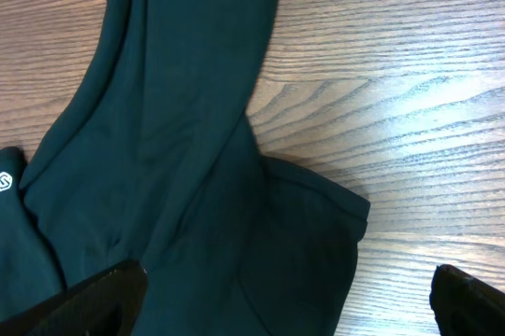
- The black garment at (150, 186): how far in front of the fingers, along the direction the hand points, in m?
= 0.147
- Estimate how far the black garment at (150, 186) sits to the left or right of the gripper tips. Measure in m. Count right as positive.
= -0.114
